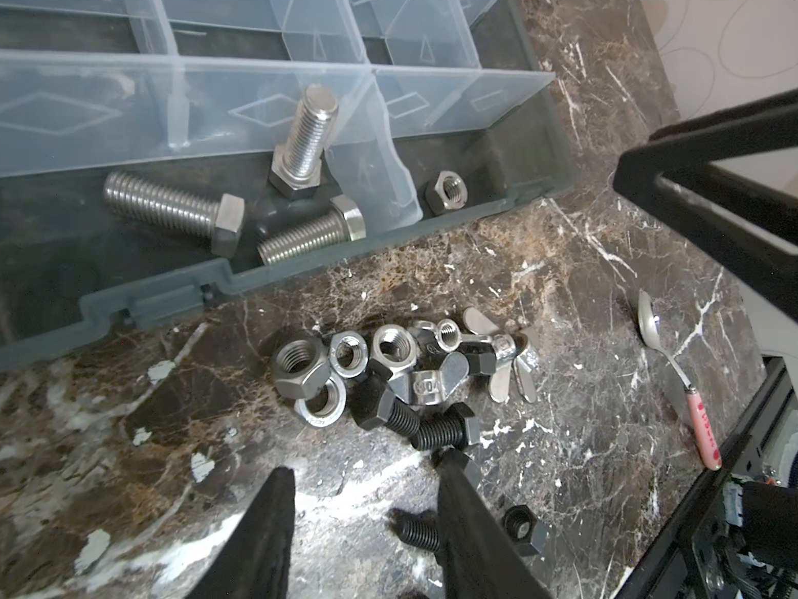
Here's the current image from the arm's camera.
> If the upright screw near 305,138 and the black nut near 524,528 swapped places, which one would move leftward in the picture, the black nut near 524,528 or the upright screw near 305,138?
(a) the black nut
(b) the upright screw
a
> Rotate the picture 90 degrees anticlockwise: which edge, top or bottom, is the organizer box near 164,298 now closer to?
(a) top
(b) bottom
b
